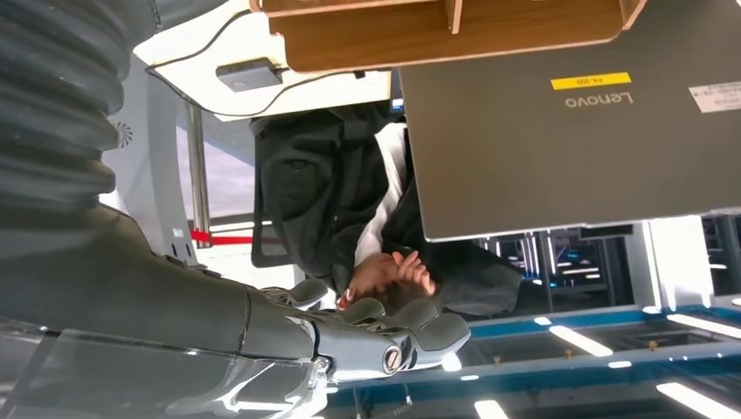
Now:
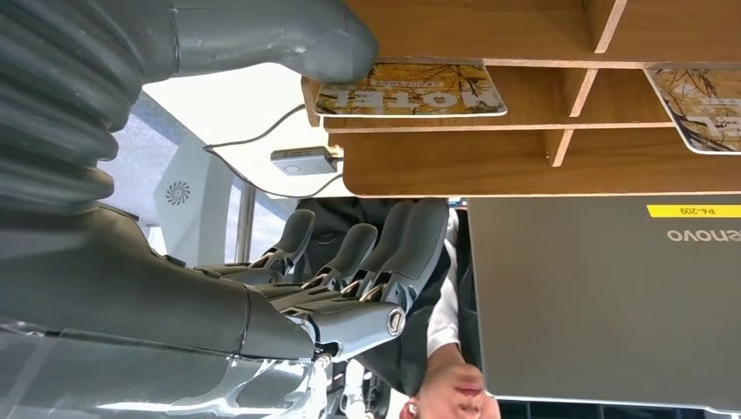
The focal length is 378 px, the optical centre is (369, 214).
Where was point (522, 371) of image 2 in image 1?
[453, 219]
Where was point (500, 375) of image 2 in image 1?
[438, 224]
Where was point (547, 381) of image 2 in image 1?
[471, 223]
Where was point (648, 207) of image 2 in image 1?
[552, 81]
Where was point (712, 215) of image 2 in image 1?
[600, 83]
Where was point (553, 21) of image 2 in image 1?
out of view
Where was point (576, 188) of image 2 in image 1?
[471, 50]
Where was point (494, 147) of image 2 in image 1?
[407, 23]
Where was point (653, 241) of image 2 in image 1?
[554, 109]
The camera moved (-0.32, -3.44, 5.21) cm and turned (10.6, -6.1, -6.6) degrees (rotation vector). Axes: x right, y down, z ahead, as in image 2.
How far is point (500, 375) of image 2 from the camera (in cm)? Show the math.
Match in image 1: (438, 224)
Lens distortion: small
With the camera's turn undone = (438, 224) rotated by (-10.6, 6.1, 6.6) degrees = (477, 307)
Parallax in y = 307 - 375 = -68 px
Pixels from centre = 307 - 214 = 93 px
Depth = (focal length × move down - pixels from centre × move ahead) / parallax = (378 × (-3.44) - 93 × 5.21) / (-68) = (-1300.32 - 484.53) / (-68) = -1784.85 / (-68) = 26.2 cm
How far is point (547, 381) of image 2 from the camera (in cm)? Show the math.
Match in image 1: (471, 223)
Lens distortion: small
With the camera's turn undone = (471, 223) rotated by (-10.6, 6.1, 6.6) degrees = (513, 311)
Parallax in y = 311 - 381 = -70 px
Pixels from centre = 311 - 214 = 97 px
Depth = (focal length × move down - pixels from centre × move ahead) / parallax = (378 × (-3.44) - 97 × 5.21) / (-70) = (-1300.32 - 505.37) / (-70) = -1805.69 / (-70) = 25.8 cm
